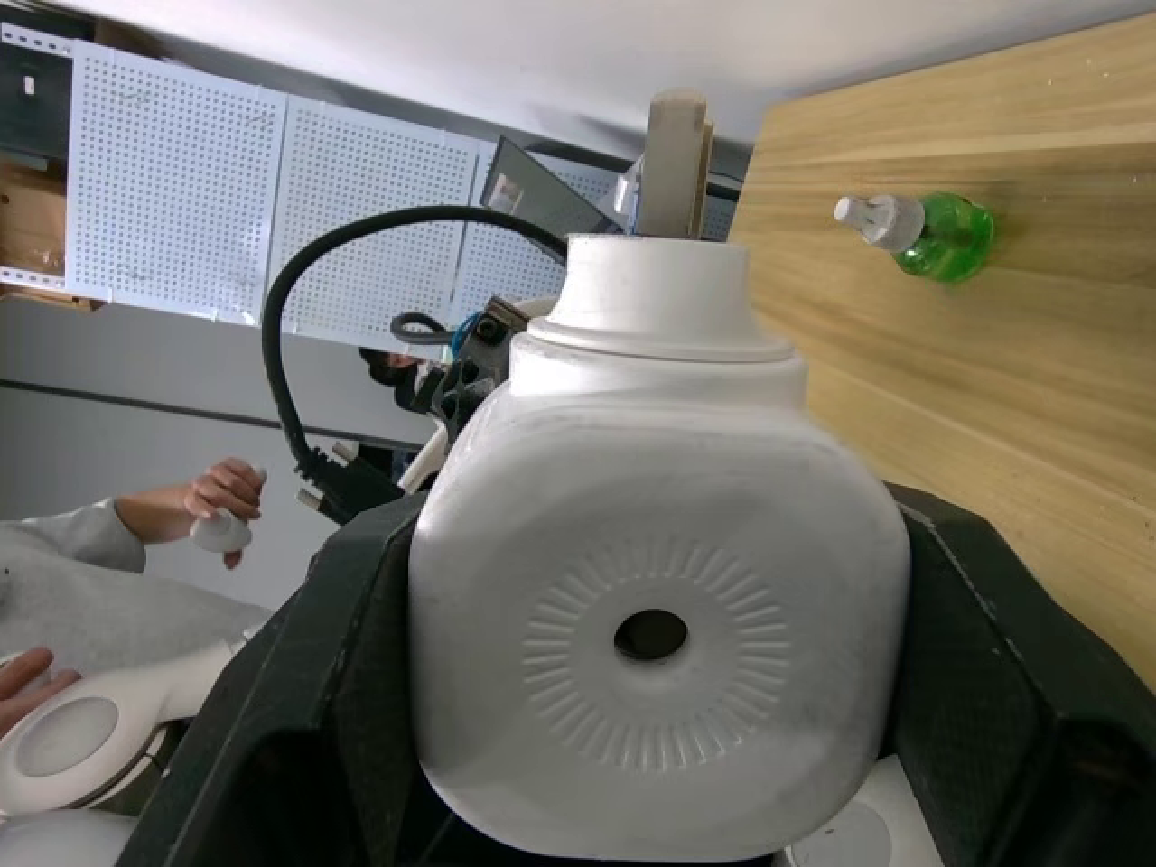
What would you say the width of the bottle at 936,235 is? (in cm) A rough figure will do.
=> roughly 4 centimeters
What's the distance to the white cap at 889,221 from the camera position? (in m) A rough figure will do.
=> I'd say 0.36 meters.
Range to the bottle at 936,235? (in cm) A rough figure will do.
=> Roughly 36 centimeters.
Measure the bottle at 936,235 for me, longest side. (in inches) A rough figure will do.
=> I make the bottle at 936,235 about 3 inches.
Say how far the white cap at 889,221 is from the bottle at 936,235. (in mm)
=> Roughly 26 millimeters.
